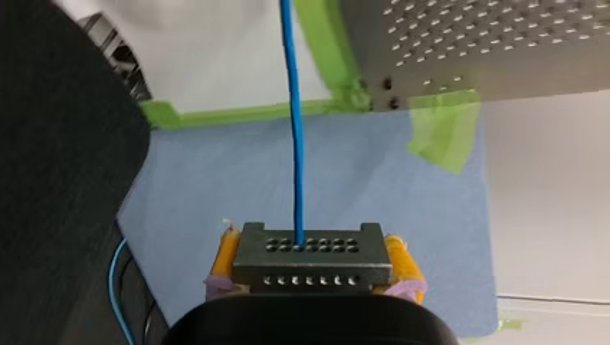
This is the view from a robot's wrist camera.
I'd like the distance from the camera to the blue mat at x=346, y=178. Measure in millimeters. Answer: Roughly 693 mm.
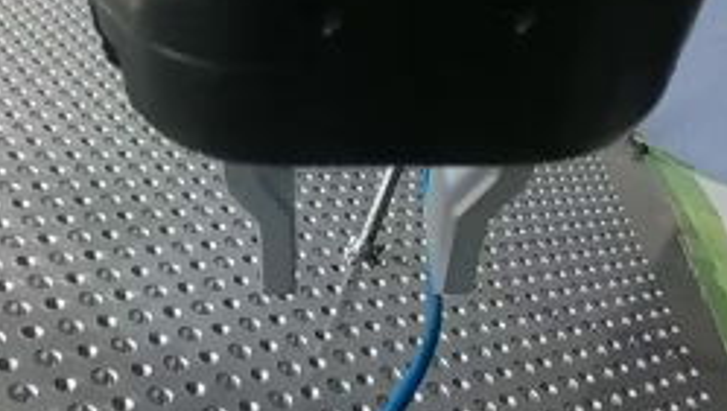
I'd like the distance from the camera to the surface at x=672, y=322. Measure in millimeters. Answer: Roughly 489 mm.
